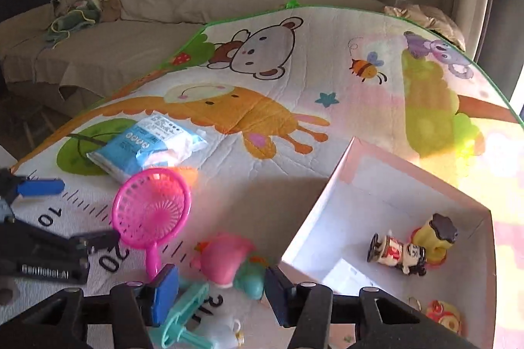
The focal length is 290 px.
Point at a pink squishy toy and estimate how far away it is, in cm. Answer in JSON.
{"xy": [224, 256], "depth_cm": 22.6}
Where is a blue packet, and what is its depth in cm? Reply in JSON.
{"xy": [147, 147], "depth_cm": 30.8}
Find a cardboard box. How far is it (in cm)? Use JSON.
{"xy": [390, 211], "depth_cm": 30.0}
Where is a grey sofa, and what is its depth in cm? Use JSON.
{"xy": [139, 31], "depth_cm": 118.4}
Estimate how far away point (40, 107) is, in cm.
119.5
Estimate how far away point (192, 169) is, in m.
0.34
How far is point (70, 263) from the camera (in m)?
0.17
